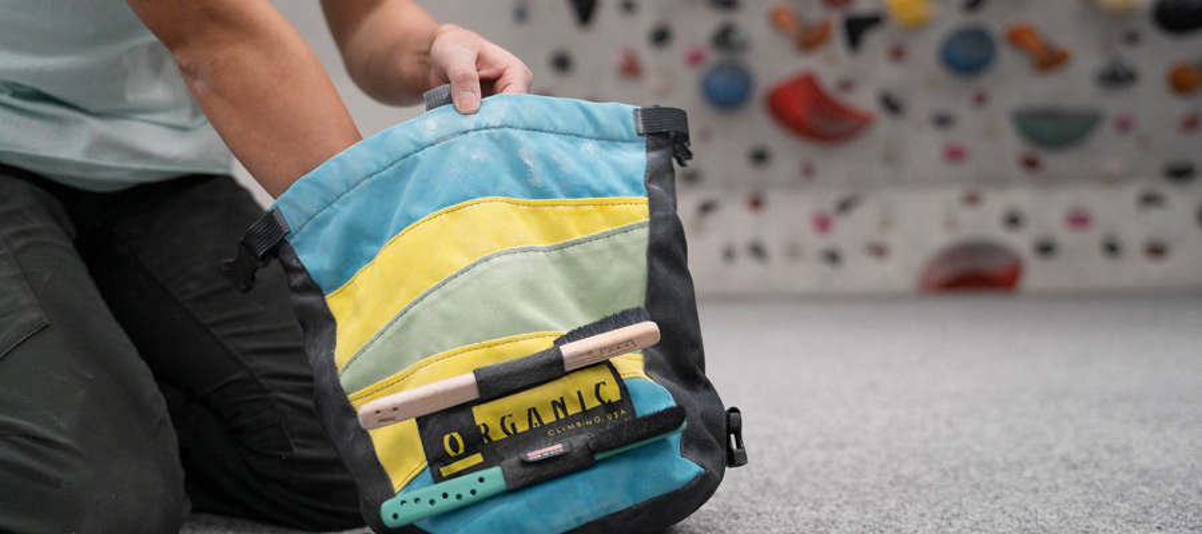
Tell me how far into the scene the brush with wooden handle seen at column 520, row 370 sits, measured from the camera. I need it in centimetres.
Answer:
The depth is 81.0 centimetres.
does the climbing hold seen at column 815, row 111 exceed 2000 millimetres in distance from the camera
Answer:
Yes.
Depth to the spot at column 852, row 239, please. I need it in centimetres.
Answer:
324.0 centimetres or so.
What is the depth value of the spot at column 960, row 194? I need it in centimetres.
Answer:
About 316.6 centimetres from the camera.
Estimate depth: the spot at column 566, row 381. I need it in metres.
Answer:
Roughly 0.828 metres.
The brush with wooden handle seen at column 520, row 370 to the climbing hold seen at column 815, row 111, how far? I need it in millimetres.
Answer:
Roughly 2506 millimetres.
